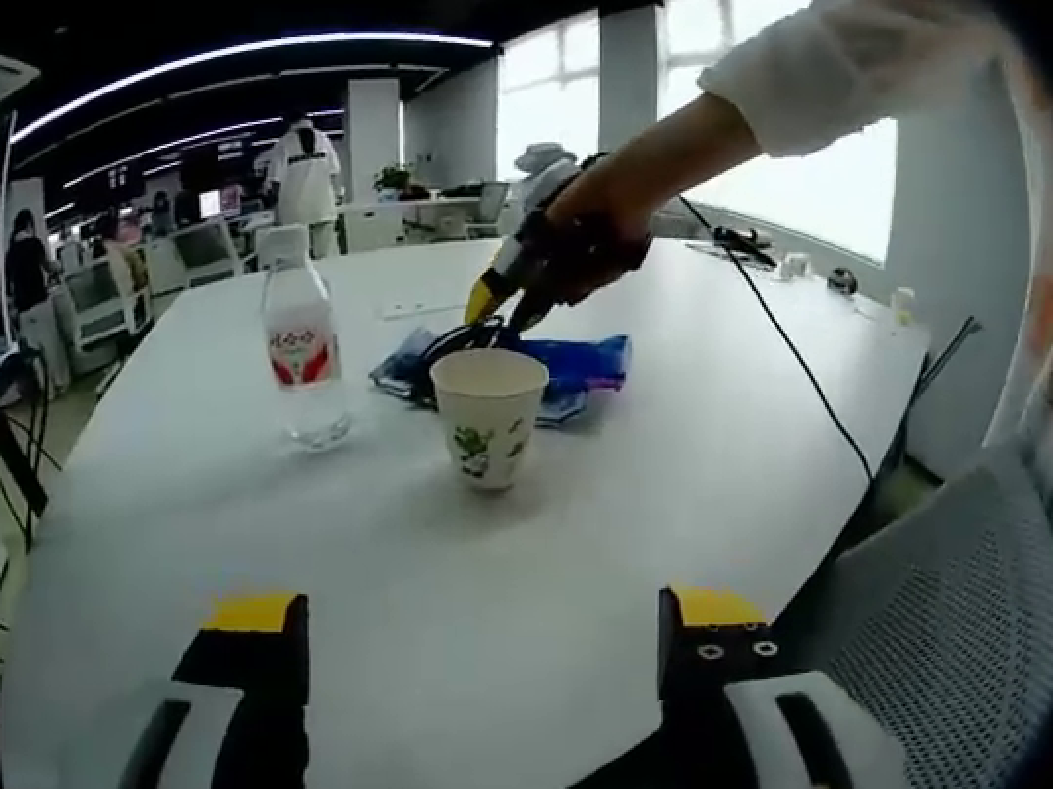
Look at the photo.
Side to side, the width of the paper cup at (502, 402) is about 6 centimetres.
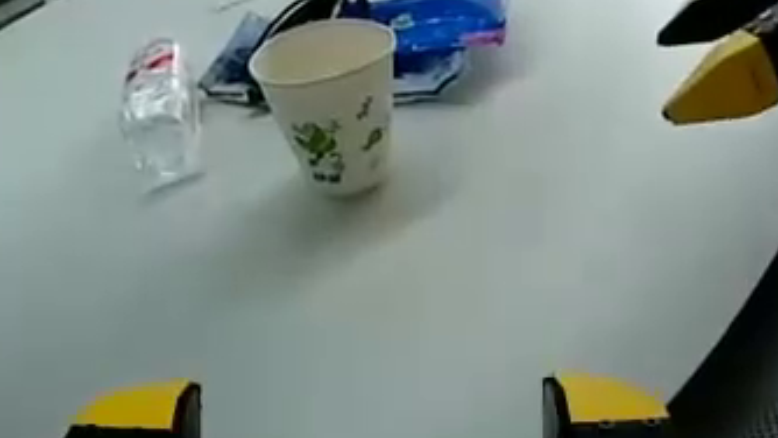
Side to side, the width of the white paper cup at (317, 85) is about 6 centimetres.
